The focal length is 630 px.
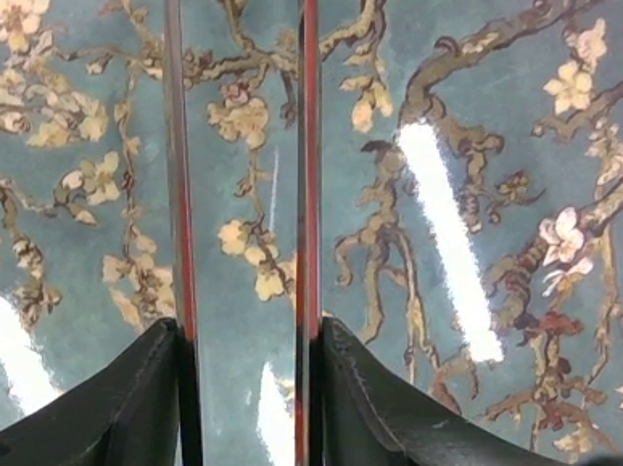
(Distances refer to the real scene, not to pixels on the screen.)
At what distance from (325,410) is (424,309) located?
82mm

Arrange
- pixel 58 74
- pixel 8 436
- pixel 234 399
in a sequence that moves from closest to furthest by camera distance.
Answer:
1. pixel 8 436
2. pixel 58 74
3. pixel 234 399

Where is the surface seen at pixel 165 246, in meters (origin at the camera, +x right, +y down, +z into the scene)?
(-0.045, 0.004, 0.190)

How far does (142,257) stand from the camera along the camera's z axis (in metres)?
0.189

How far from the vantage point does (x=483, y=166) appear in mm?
202

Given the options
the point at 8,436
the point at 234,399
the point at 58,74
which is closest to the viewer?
the point at 8,436

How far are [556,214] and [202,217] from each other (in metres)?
0.112

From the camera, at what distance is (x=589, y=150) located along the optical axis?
20.7 centimetres

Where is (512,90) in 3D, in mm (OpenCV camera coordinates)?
(61, -43, 200)

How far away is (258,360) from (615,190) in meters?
0.126

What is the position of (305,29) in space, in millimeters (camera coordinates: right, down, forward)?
(-2, -59, 186)

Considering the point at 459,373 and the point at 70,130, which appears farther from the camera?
the point at 459,373

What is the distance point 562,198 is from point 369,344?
0.077 metres

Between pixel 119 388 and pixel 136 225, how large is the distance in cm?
9.7

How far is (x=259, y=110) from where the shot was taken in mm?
189

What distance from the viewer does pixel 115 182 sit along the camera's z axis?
0.607 ft

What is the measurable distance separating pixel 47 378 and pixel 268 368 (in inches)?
2.77

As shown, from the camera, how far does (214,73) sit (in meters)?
0.185

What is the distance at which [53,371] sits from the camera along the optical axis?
0.190 m

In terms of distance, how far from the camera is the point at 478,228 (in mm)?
204

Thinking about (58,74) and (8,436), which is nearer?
(8,436)

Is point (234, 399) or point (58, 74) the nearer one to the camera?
point (58, 74)

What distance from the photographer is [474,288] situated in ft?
0.678
